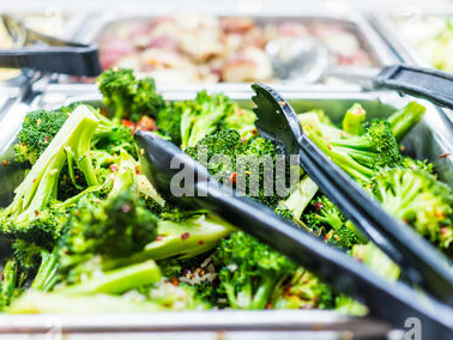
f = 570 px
The distance from the camera to the black tong at (318, 256) is 279 millimetres.
Point (277, 181) and the stainless steel tray at (260, 18) sit about 363 millimetres from each other.
From the camera's viewpoint, the closer of the stainless steel tray at (260, 18) and the broccoli floret at (43, 183) is the broccoli floret.
Depth-wise, of the broccoli stem at (77, 304) and point (43, 172), the nearer is the broccoli stem at (77, 304).
Point (404, 74) is farther from the camera than point (258, 174) by 75 millimetres.
